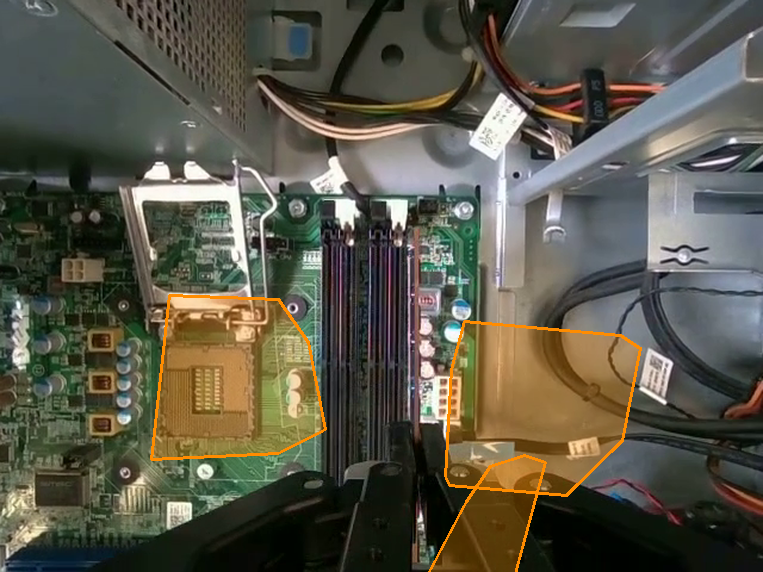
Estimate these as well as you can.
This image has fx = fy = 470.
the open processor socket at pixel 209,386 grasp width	3.8 cm
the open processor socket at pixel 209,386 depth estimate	20.6 cm
